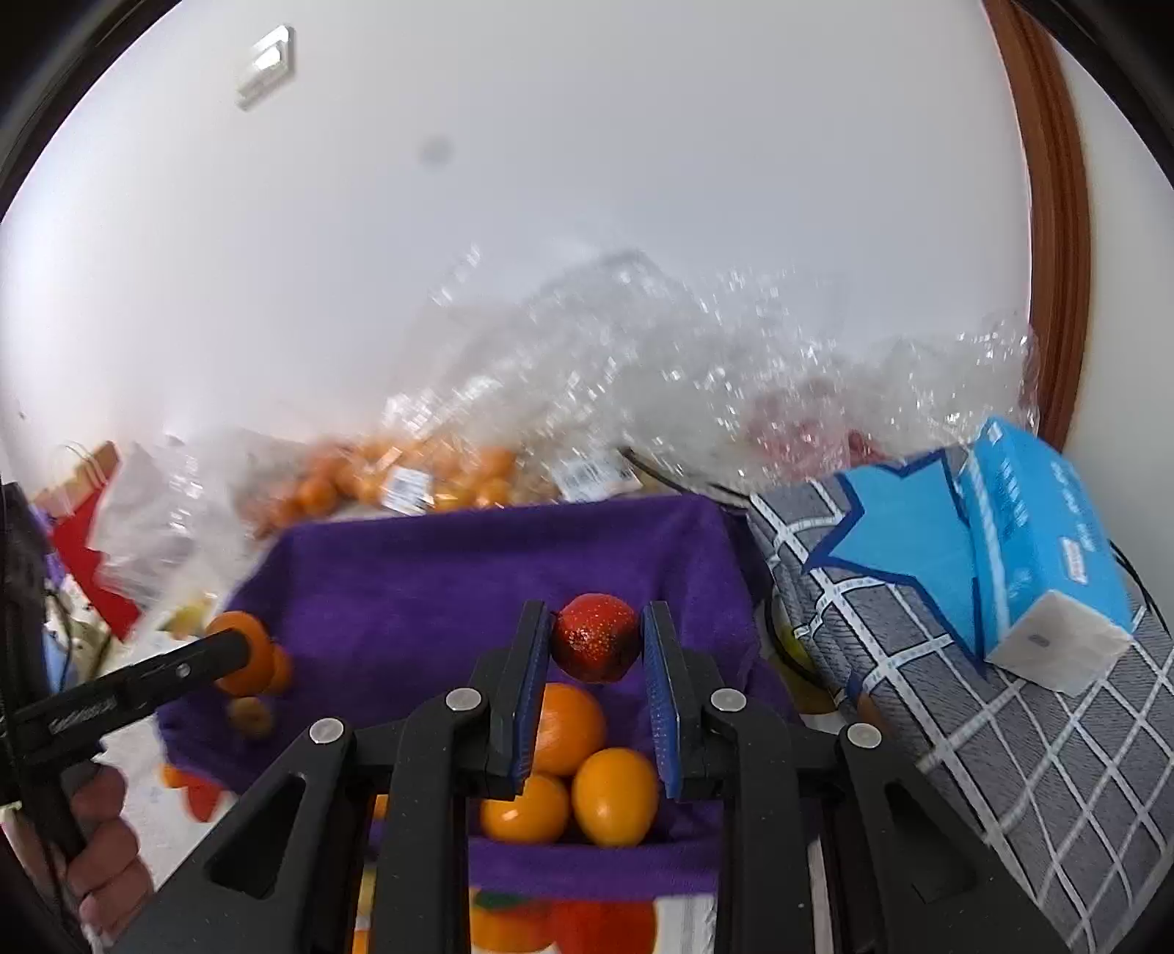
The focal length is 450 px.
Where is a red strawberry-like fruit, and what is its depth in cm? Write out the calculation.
Position in the image: (596, 627)
Opposite edges: (595, 594), (595, 682)
Size in the image = 682 - 594 = 88 px
Physical size: about 2.4 cm
Depth = focal length * physical size / size in the image = 450 * 2.4 / 88 = 12.3 cm
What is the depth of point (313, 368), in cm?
41.9
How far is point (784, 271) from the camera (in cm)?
32.4
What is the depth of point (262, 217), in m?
0.319
